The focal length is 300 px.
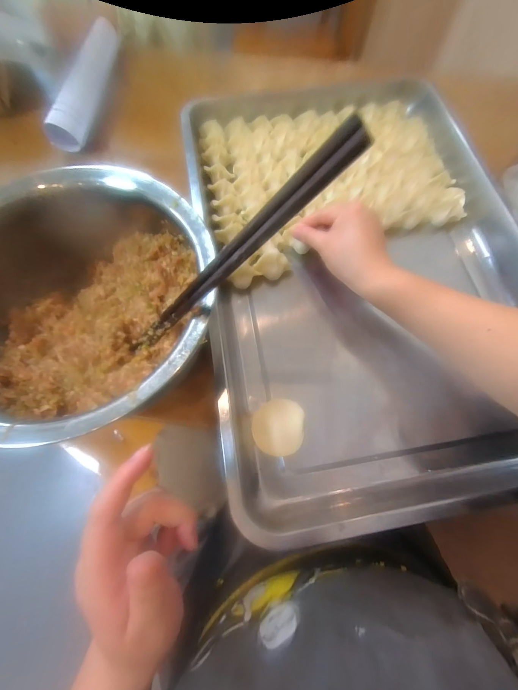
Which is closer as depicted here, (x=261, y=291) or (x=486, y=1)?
(x=261, y=291)

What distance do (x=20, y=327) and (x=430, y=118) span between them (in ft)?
2.181

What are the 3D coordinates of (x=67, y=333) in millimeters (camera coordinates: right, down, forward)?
(-183, -11, 282)

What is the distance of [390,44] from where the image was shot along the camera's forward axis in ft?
4.680

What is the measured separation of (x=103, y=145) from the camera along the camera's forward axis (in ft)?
1.770

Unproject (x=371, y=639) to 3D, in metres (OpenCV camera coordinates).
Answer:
(0.071, 0.187, 0.188)

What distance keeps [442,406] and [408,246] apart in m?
0.248

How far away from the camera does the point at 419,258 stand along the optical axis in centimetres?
43.9

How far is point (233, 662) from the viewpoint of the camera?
0.680ft

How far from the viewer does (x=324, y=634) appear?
0.197m

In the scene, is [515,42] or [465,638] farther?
[515,42]

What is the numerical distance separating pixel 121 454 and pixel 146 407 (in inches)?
18.48

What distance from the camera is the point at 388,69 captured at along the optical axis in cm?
151.0

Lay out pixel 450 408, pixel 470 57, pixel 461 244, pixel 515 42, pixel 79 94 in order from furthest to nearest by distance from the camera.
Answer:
pixel 470 57
pixel 515 42
pixel 79 94
pixel 461 244
pixel 450 408

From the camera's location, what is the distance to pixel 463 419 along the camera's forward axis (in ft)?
1.087

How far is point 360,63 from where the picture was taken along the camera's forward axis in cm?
151.9

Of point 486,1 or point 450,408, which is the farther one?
point 486,1

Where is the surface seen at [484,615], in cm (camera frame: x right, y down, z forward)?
(14.4, 17.3, 18.9)

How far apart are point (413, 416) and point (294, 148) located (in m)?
0.442

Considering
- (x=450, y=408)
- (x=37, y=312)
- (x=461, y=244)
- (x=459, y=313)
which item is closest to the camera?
(x=459, y=313)

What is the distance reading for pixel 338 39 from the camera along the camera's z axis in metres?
1.476

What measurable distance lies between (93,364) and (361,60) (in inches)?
80.59

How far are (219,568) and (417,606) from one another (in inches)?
9.84
